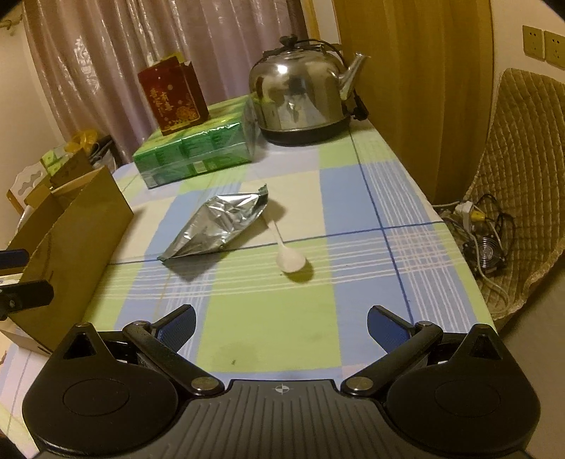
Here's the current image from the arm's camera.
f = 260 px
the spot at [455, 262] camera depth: 268 mm
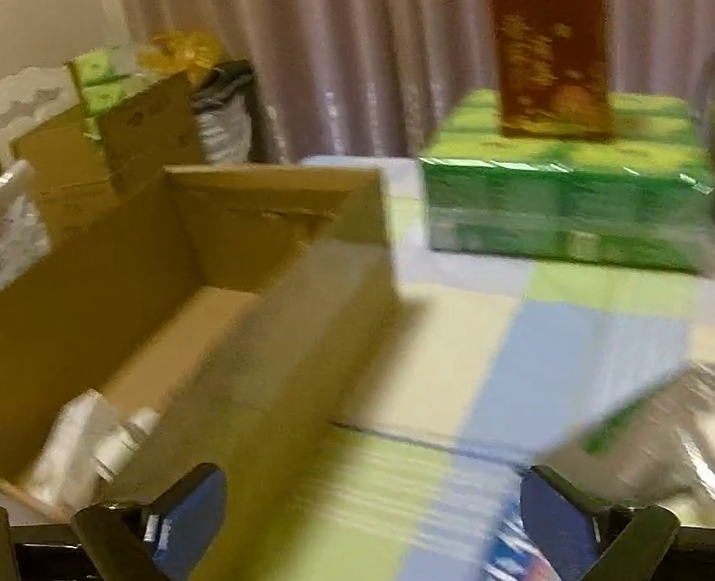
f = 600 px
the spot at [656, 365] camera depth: 410 mm
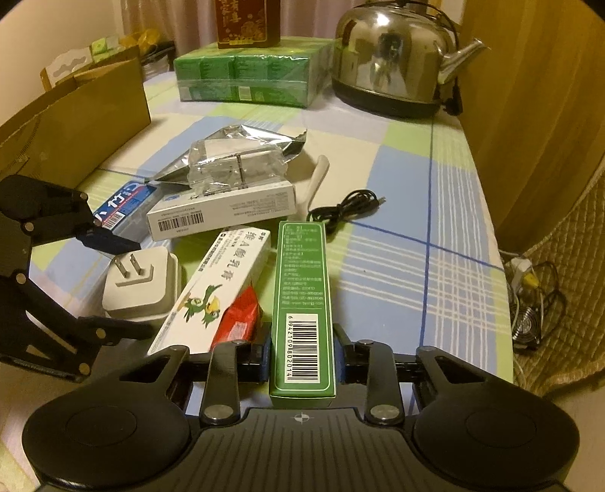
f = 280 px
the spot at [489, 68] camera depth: 430 mm
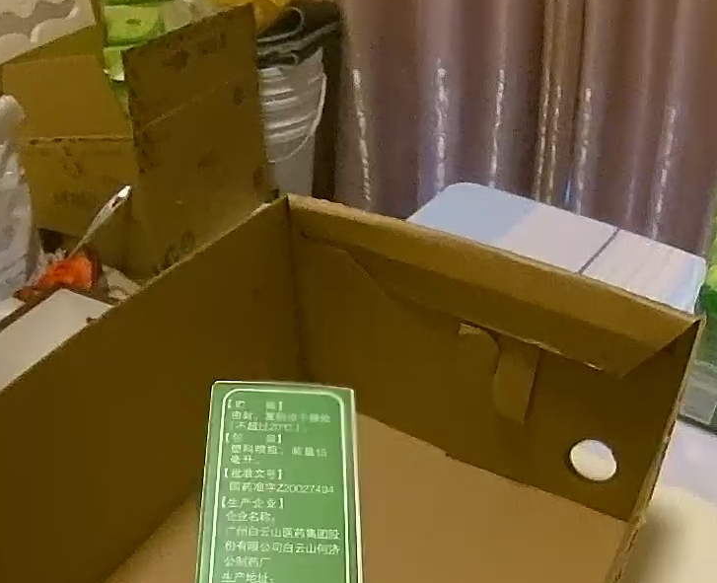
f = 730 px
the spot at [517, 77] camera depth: 1363 mm
